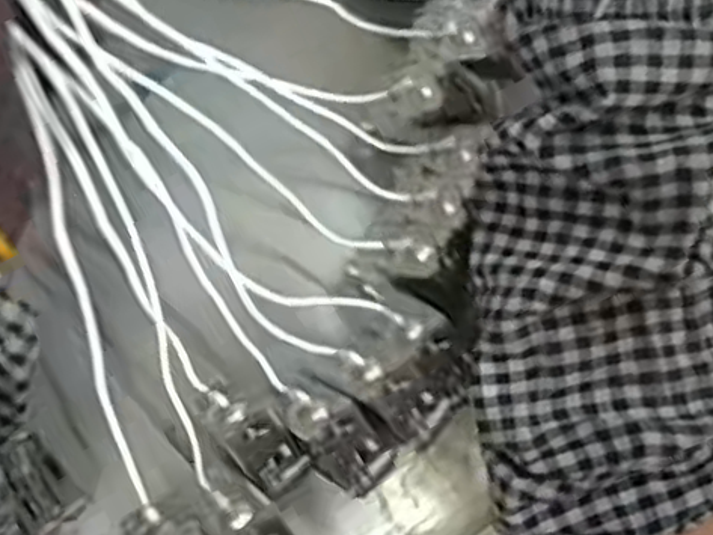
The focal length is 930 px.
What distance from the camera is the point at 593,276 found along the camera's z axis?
0.323m

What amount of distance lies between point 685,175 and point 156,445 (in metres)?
0.226

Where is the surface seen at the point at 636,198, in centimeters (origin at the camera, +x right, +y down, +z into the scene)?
(9.5, -2.3, 32.1)

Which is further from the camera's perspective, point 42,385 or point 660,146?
point 42,385

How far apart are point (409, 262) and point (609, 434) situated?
10.2cm

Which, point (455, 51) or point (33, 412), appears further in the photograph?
point (455, 51)

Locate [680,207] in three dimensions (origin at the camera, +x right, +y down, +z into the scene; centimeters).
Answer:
(10.7, -2.0, 31.6)

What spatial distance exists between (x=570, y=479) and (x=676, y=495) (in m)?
0.039

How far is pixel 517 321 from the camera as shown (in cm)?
33.6

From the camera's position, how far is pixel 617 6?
0.327 meters

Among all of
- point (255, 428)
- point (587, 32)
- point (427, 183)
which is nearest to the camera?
point (587, 32)

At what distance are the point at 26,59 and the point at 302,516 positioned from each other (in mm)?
209

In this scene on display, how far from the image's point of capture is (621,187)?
1.066ft

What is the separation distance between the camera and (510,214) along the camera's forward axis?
14.23 inches

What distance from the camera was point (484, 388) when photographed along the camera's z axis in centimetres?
34.9

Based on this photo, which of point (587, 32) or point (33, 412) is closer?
point (587, 32)

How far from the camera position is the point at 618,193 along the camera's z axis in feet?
1.075

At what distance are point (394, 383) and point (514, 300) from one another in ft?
0.177

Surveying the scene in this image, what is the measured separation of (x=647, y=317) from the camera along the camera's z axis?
1.135ft

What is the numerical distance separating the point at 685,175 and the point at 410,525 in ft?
0.568

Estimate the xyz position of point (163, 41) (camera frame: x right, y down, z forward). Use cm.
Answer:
(-7.7, -9.0, 36.9)

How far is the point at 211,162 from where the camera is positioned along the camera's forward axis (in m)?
0.414

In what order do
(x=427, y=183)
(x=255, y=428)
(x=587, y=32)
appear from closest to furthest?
(x=587, y=32)
(x=255, y=428)
(x=427, y=183)
